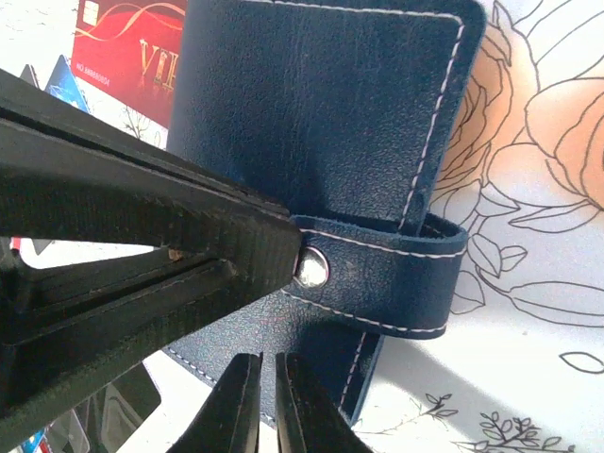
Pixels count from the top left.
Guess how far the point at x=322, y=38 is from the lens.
9cm
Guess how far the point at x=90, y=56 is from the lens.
16cm
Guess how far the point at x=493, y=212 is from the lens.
9cm
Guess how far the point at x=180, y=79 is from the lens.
11cm
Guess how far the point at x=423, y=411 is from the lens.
10cm
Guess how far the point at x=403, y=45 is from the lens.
8cm
